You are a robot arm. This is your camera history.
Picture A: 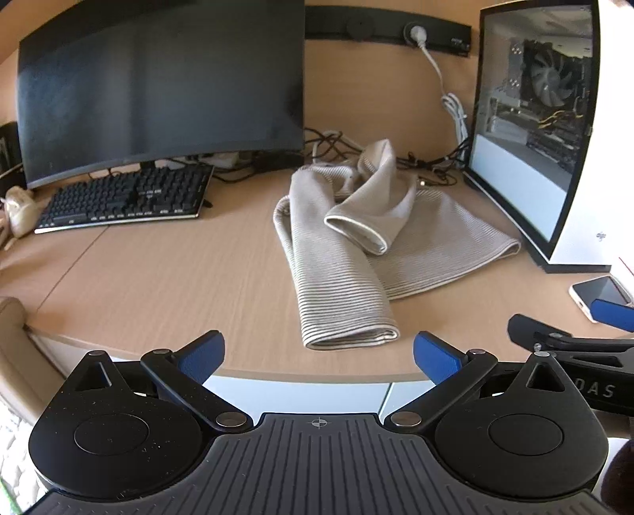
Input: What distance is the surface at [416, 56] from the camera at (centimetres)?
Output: 53 cm
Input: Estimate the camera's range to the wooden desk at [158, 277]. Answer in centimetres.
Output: 35 cm
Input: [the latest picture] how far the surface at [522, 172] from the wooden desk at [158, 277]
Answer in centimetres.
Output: 59 cm
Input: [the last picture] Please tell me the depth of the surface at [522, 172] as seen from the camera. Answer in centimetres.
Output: 40 cm
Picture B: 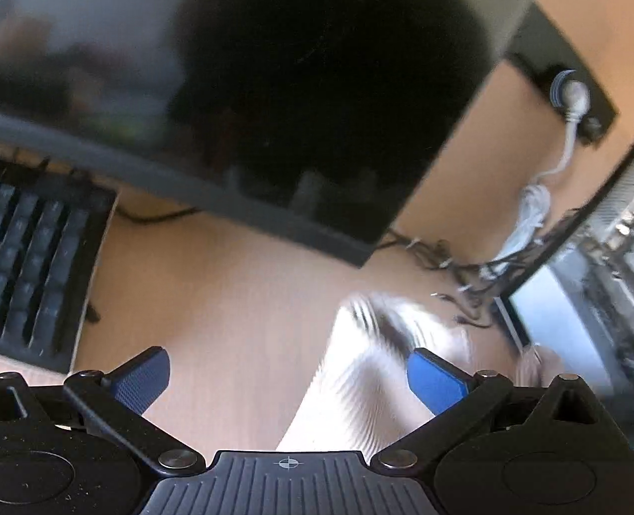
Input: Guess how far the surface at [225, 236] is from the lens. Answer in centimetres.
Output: 35 cm
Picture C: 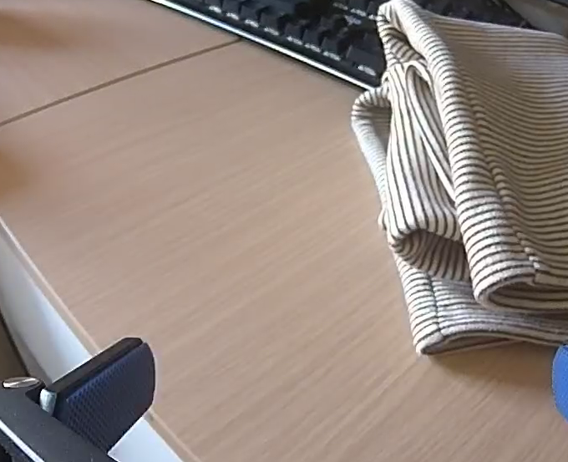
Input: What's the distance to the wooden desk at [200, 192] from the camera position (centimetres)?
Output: 35 cm
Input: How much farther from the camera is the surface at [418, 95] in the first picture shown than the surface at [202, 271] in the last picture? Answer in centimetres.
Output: 28 cm
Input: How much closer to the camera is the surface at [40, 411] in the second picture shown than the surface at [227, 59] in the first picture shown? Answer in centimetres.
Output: 33 cm
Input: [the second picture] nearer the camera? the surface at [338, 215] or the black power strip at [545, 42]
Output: the surface at [338, 215]
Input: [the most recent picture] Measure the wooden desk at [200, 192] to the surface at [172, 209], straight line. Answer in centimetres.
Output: 2 cm
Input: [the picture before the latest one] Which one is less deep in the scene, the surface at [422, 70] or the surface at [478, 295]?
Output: the surface at [422, 70]
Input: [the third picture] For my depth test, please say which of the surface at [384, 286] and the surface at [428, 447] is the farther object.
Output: the surface at [384, 286]
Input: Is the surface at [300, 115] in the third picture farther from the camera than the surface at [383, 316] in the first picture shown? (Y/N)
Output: Y
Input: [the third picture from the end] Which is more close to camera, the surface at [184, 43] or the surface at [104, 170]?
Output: the surface at [184, 43]
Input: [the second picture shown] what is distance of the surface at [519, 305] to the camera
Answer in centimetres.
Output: 53 cm
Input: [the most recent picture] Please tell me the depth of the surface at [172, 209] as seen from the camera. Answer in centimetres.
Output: 34 cm
